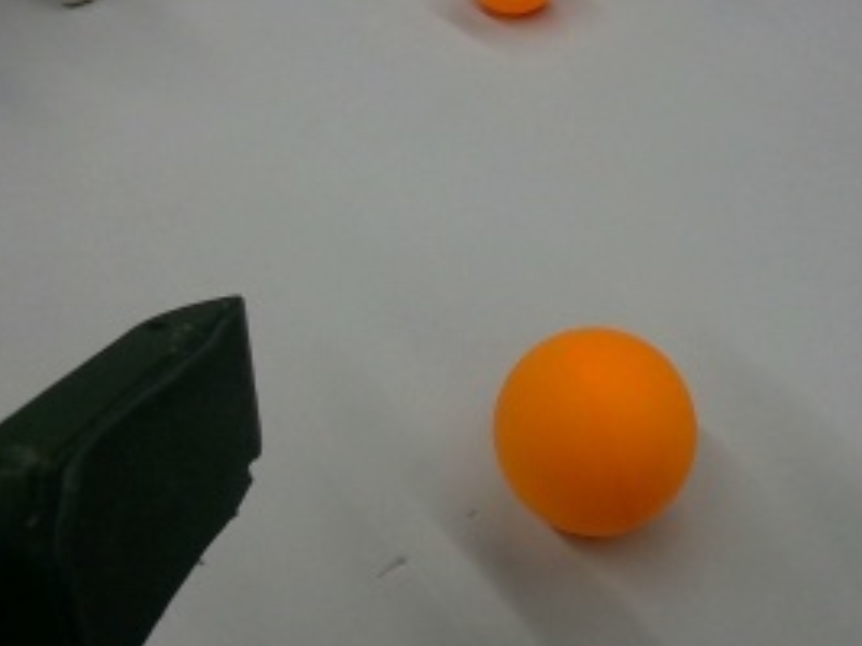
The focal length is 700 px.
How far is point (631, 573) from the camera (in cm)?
14.3
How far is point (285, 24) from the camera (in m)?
0.266
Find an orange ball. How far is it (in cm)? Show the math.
Position in the image: (595, 418)
Edge pixels: (595, 331), (595, 534)
Size in pixels = 534 - 331 = 203 px
True size ~ 3.8 cm
Depth = focal length * true size / size in pixels = 700 * 3.8 / 203 = 13.1 cm
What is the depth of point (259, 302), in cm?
18.2
